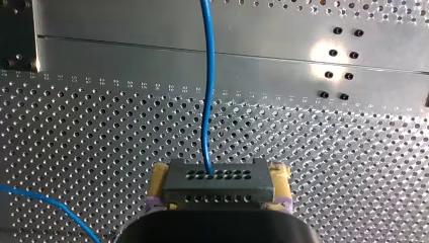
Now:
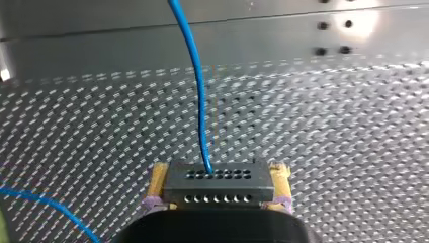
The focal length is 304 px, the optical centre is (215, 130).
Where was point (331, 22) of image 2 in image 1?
[334, 72]
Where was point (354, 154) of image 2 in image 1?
[338, 186]
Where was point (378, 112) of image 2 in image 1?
[363, 153]
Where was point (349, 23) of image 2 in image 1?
[350, 75]
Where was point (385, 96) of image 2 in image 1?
[371, 140]
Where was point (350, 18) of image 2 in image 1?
[351, 71]
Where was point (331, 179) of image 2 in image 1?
[316, 205]
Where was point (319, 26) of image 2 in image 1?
[324, 74]
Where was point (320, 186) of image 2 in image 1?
[305, 211]
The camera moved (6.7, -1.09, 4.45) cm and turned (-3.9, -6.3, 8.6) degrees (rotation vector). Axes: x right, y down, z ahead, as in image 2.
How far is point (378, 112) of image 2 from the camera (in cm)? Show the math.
In image 1: (363, 153)
Lens distortion: small
Corrected for the turn = (363, 153) rotated by (3.9, 6.3, -8.6) degrees = (407, 107)
Parallax in x = 407 - 378 = 29 px
Pixels from centre = 407 - 215 = 192 px
Depth = (focal length * move right - pixels from centre * move ahead) / parallax = (304 * 6.7 - 192 * 4.45) / 29 = (2036.8 - 854.4) / 29 = 1182.4 / 29 = 40.8 cm
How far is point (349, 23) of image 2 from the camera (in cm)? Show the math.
In image 1: (350, 75)
Lens distortion: small
Corrected for the turn = (350, 75) rotated by (3.9, 6.3, -8.6) degrees = (383, 26)
Parallax in x = 383 - 349 = 34 px
Pixels from centre = 383 - 215 = 168 px
Depth = (focal length * move right - pixels from centre * move ahead) / parallax = (304 * 6.7 - 168 * 4.45) / 34 = (2036.8 - 747.6) / 34 = 1289.2 / 34 = 37.9 cm
